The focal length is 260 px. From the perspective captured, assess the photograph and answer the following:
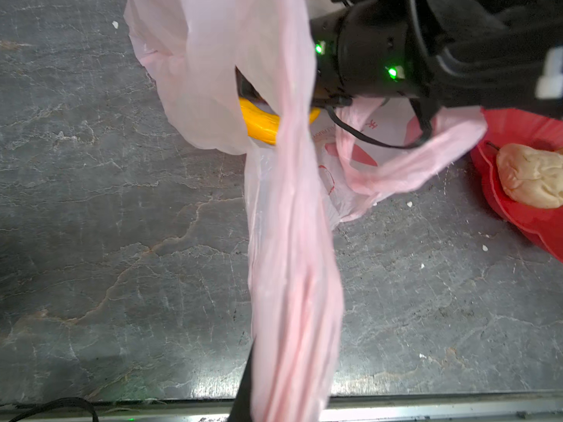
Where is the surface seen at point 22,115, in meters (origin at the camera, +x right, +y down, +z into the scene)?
(-0.275, -0.094, 0.259)

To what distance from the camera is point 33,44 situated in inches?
10.95

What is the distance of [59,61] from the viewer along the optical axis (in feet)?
0.919

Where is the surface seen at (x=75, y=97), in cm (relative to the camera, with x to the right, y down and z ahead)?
(-23.0, -11.8, 27.5)

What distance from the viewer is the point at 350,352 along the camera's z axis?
279 mm

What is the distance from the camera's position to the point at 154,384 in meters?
0.234

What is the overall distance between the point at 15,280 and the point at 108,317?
0.088 metres

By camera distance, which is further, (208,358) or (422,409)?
(422,409)

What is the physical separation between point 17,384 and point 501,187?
0.570 m

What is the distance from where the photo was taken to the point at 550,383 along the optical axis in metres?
0.323

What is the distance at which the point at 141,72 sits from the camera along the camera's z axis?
11.74 inches

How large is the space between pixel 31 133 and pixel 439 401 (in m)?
0.506

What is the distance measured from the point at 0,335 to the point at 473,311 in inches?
19.01

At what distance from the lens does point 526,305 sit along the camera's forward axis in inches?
13.41

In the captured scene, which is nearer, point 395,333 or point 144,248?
point 144,248

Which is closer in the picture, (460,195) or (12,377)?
(12,377)

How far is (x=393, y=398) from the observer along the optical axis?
280mm

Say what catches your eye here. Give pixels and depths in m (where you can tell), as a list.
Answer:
- desk (63,183): 0.254 m
- banana (259,122)
- bag (222,62)
